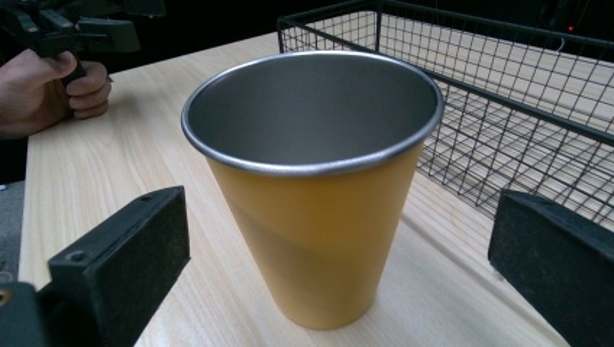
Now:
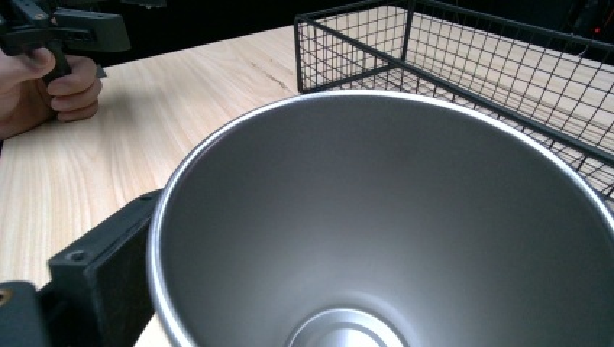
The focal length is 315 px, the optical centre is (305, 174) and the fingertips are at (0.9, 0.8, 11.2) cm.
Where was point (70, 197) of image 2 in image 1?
[92, 175]
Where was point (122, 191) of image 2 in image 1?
[136, 168]
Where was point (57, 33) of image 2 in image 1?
[80, 38]
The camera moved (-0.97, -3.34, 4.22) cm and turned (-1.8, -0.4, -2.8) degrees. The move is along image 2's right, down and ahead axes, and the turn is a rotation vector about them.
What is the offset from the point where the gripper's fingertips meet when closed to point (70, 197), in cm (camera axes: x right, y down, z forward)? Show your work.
Match in image 1: (92, 175)
Lens distortion: small
With the camera's turn undone = (92, 175) rotated by (1.8, 0.4, 2.8) degrees = (95, 155)
Parallax in y = 155 - 197 = -42 px
Pixels from centre = 155 - 174 = -19 px
Depth = (focal length * move down - pixels from centre * move ahead) / parallax = (315 * (-3.34) - (-19) * 4.22) / (-42) = (-1052.1 - (-80.18)) / (-42) = -971.92 / (-42) = 23.1 cm
Right of the camera ~ -17.5 cm
Down from the camera ~ 1.7 cm
Offset = (right, down, depth) - fingertips = (-17.5, 1.7, 23.1) - (0.9, 0.8, 11.2) = (-18.4, 0.9, 11.9) cm
Between the fingers? no
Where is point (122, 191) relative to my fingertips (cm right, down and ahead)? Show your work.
Match in image 1: (136, 168)
Lens distortion: small
With the camera's turn undone = (136, 168) rotated by (1.8, 0.4, 2.8) degrees = (139, 150)
Parallax in y = 150 - 191 = -41 px
Pixels from centre = 150 - 174 = -24 px
Depth = (focal length * move down - pixels from centre * move ahead) / parallax = (315 * (-3.34) - (-24) * 4.22) / (-41) = (-1052.1 - (-101.28)) / (-41) = -950.82 / (-41) = 23.2 cm
Right of the camera ~ -13.7 cm
Down from the camera ~ 1.3 cm
Offset = (right, down, depth) - fingertips = (-13.7, 1.3, 23.2) - (0.9, 0.8, 11.2) = (-14.6, 0.5, 12.0) cm
Between the fingers? no
